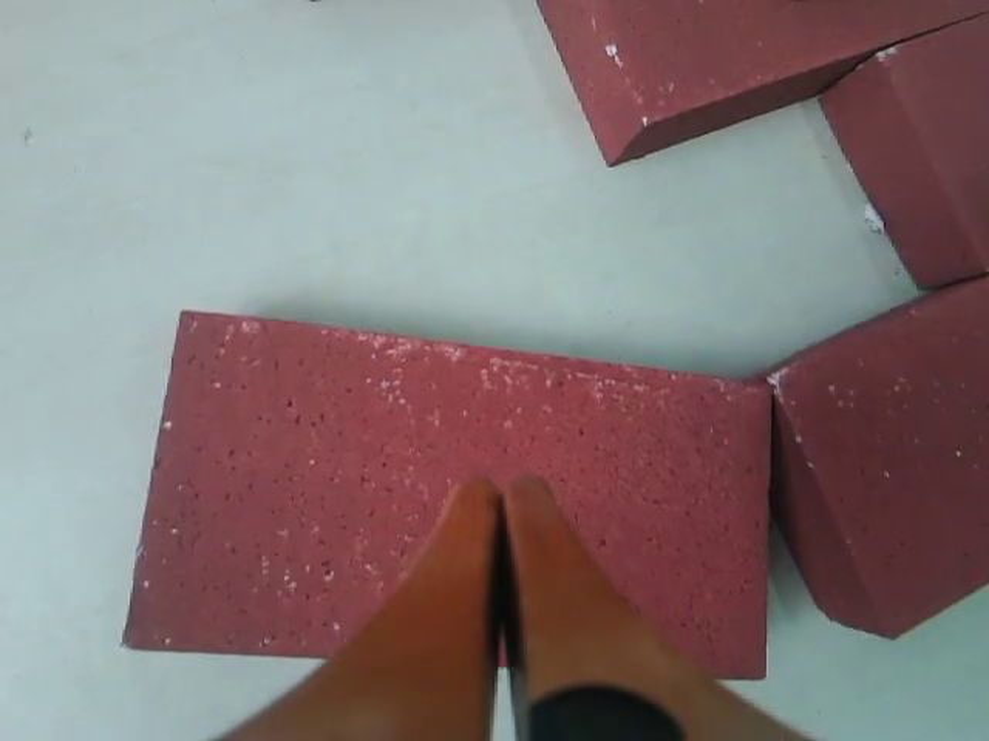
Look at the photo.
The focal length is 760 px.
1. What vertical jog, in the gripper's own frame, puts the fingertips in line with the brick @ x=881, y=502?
It's 0.105 m down.
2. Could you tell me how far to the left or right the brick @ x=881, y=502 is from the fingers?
Best guess: 0.160 m to the right.
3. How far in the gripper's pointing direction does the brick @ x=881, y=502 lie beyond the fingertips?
It's 0.174 m.
